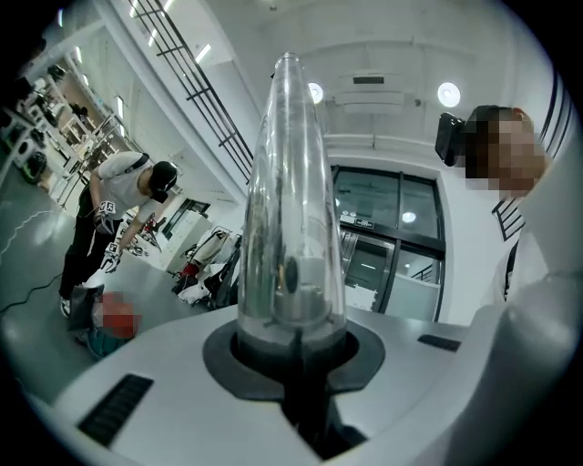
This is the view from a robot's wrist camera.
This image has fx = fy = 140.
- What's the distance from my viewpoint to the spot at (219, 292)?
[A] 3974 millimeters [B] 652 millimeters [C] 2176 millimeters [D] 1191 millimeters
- [C]
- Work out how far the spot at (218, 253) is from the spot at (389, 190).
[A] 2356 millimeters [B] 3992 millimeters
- [B]
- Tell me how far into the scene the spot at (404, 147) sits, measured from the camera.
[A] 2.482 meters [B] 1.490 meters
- [A]
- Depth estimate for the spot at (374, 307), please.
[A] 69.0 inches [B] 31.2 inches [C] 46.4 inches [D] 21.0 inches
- [A]
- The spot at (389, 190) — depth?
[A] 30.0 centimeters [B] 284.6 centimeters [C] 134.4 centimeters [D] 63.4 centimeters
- [B]
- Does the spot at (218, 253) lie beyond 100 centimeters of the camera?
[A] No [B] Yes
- [B]
